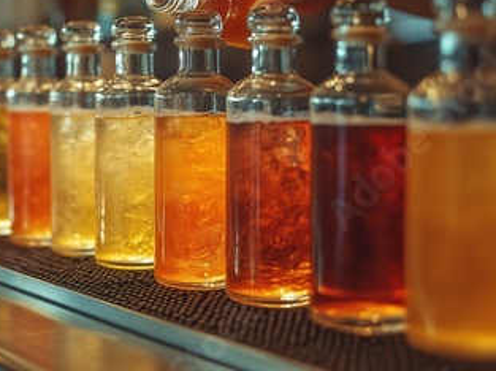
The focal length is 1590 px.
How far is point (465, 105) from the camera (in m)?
0.767
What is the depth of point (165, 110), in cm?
99.2
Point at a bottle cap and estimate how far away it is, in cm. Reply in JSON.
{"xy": [469, 10], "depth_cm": 77.1}
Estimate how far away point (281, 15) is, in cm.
91.3
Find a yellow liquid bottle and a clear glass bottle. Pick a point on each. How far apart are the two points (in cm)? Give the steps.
Yellow liquid bottle: at (125, 152), depth ≈ 104.4 cm
Clear glass bottle: at (357, 179), depth ≈ 85.0 cm
Offset in the image plane ≈ 12.4 cm
Depth offset = 104.4 - 85.0 = 19.4 cm
Distance = √(offset in the image plane² + depth offset²) = √(12.4² + 19.4²) = 23.0 cm
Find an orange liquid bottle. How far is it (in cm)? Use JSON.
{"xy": [268, 168], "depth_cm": 92.1}
